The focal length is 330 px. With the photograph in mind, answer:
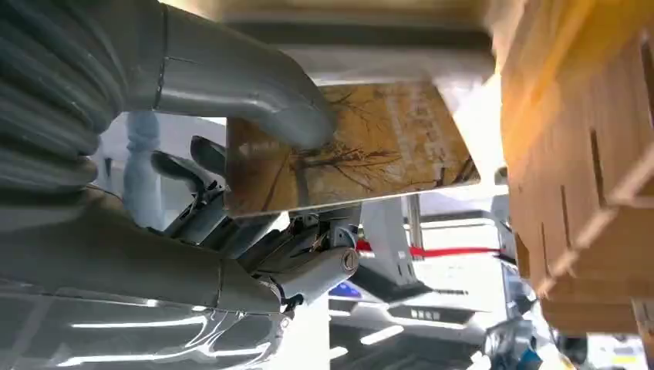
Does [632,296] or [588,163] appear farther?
[632,296]

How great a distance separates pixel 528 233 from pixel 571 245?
0.147 ft

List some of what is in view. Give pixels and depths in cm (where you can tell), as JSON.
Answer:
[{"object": "wooden divider box", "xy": [587, 177], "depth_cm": 10.1}, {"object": "card", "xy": [362, 147]}]

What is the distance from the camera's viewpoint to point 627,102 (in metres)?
0.081

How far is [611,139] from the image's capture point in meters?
0.088

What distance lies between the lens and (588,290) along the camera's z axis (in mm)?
146

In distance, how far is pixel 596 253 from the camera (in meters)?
0.123

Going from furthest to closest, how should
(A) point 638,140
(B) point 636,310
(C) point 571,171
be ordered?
(B) point 636,310 > (C) point 571,171 > (A) point 638,140

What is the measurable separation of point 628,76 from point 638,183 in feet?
0.086

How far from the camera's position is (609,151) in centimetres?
8.9

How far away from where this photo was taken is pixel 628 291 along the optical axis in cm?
14.2

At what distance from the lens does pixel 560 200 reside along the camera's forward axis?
120 millimetres

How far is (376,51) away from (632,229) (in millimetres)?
118

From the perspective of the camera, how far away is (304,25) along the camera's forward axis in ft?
0.455

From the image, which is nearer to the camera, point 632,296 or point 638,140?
point 638,140

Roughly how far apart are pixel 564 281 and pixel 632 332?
5.1 centimetres

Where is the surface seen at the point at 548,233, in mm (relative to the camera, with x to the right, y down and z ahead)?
(89, 19, 133)

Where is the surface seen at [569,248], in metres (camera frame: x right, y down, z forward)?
(0.084, 0.021, 0.115)
